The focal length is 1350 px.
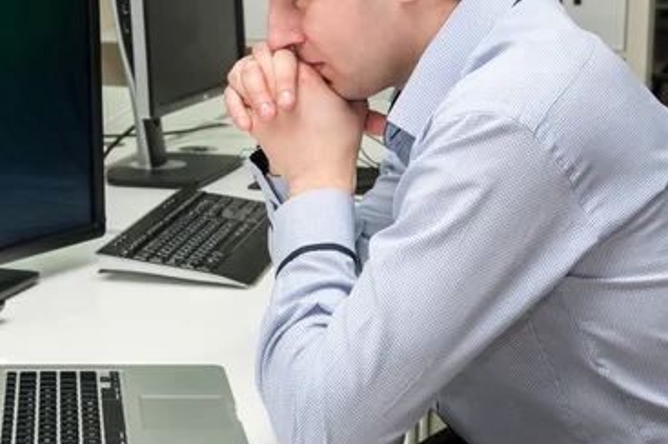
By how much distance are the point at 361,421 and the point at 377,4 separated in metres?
0.36

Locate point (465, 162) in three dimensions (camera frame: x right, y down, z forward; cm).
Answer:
(10, -4, 99)

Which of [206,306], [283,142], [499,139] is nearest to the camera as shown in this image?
[499,139]

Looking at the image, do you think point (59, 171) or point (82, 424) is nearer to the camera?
point (82, 424)

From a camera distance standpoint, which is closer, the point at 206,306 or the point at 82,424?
the point at 82,424

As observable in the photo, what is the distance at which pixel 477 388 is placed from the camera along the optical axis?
113cm

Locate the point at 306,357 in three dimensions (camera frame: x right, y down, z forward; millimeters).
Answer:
(-21, 106, 1058)

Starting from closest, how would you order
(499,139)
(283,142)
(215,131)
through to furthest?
1. (499,139)
2. (283,142)
3. (215,131)

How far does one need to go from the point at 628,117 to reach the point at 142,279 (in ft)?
2.51

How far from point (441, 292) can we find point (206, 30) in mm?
1308

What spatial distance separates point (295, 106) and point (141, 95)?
0.77m

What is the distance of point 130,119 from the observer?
272 cm

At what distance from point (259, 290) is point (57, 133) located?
31 centimetres

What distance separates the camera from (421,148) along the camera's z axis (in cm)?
106

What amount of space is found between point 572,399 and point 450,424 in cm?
15

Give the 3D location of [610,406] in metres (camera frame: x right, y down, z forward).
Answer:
(0.22, 0.15, 1.08)

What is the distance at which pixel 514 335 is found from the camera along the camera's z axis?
42.4 inches

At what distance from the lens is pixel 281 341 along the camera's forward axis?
110cm

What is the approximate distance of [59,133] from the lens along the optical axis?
1641mm

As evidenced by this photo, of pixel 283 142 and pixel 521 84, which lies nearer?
pixel 521 84

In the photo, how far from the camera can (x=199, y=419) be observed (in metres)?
1.19

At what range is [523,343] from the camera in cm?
108

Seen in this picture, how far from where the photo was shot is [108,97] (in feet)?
9.64
